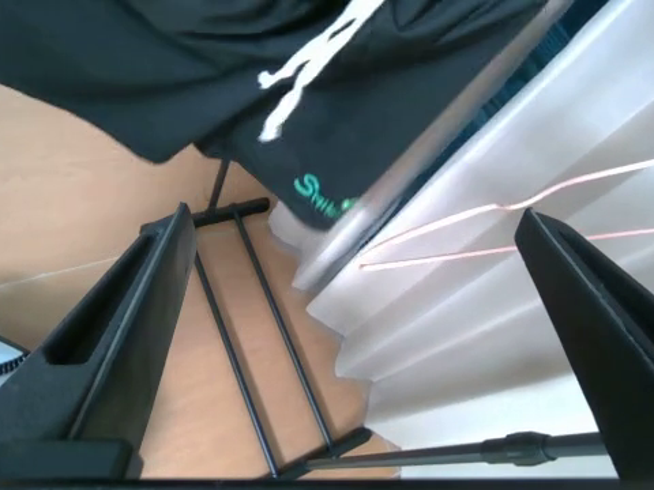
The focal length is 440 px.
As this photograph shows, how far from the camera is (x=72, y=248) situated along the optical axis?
1.156 meters

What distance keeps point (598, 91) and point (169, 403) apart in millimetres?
1069

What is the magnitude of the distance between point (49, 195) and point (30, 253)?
0.594 ft

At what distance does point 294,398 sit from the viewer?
1186 millimetres

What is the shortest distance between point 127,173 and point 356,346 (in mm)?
845

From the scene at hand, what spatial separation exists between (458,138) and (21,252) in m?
1.083

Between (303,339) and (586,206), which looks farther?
(303,339)

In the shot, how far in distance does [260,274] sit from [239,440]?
451mm

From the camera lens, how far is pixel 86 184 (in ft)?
4.098

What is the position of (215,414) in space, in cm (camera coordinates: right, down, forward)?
(-28.0, 42.9, 110.3)

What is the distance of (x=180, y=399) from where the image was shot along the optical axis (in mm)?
1089

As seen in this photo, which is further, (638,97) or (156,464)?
(156,464)

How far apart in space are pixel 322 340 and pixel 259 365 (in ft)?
0.650

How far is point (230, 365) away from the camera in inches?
45.99

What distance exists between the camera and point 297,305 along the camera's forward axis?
4.285 feet

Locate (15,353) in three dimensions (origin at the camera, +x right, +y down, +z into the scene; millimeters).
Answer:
(-562, 196, 780)

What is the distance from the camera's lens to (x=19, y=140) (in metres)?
1.229

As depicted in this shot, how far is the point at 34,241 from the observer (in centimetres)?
112.6

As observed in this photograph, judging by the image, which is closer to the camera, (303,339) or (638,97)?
(638,97)

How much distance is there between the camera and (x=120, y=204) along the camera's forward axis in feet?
4.135

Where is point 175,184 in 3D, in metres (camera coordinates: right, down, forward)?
(-0.468, -0.187, 1.350)
